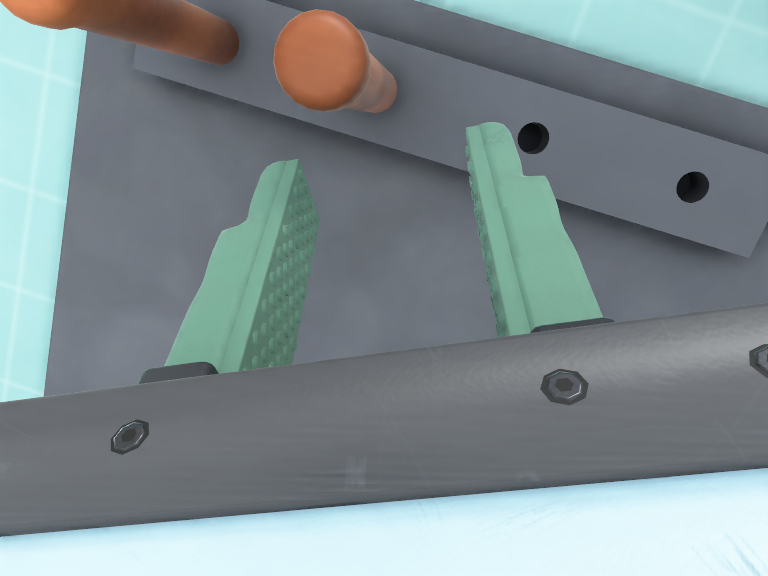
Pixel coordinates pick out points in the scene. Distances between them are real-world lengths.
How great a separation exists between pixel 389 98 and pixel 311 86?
0.266 feet

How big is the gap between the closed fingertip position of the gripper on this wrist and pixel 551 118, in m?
0.084

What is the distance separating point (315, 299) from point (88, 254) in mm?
104

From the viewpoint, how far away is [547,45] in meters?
0.209

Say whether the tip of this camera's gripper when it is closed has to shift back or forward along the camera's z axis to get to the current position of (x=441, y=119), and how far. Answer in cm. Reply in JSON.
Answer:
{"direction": "forward", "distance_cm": 5.5}

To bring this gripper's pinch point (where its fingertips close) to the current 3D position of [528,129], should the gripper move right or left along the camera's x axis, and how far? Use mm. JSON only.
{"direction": "right", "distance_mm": 55}

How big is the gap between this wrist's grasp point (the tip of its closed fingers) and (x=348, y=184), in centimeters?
8.3

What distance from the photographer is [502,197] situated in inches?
4.37

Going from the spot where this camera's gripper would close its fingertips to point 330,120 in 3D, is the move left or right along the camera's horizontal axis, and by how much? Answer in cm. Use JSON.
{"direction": "left", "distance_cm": 2.1}

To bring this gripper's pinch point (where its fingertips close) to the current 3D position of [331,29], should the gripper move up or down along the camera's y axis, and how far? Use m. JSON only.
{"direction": "up", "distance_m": 0.019}

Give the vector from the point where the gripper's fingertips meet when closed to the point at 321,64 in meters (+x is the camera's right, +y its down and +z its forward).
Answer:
(-0.013, -0.013, -0.041)

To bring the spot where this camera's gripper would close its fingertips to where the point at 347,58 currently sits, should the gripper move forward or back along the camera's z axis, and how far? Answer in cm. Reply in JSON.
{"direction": "back", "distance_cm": 4.2}

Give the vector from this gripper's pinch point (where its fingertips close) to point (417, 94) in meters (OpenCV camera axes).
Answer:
(0.011, -0.040, 0.053)

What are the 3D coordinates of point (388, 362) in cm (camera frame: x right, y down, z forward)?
(0.1, 0.9, 6.7)

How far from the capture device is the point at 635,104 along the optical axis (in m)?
0.212

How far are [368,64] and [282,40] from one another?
0.017 m

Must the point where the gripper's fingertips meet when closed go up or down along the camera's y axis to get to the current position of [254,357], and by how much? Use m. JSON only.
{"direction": "down", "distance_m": 0.042}

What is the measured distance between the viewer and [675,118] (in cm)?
21.2

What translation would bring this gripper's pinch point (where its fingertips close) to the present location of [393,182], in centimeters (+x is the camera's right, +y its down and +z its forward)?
(0.3, -1.3, 7.9)

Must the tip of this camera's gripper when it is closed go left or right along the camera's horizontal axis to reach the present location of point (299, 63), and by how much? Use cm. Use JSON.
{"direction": "left", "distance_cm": 1.8}
